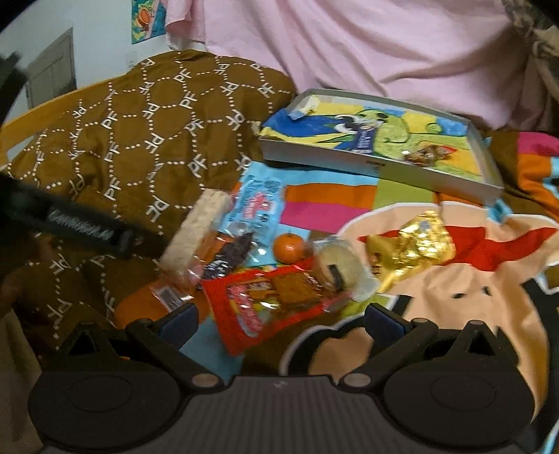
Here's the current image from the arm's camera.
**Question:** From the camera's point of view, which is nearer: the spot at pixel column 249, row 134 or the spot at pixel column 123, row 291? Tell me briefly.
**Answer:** Closer: the spot at pixel column 123, row 291

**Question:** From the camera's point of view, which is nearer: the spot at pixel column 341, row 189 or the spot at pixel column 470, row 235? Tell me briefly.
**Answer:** Closer: the spot at pixel column 470, row 235

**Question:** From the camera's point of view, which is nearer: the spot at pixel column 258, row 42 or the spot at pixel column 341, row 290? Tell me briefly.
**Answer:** Closer: the spot at pixel column 341, row 290

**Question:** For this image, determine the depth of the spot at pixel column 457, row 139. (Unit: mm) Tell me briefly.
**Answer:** Its depth is about 378 millimetres.

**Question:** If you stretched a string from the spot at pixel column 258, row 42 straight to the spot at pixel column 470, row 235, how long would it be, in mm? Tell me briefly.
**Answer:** 548 millimetres

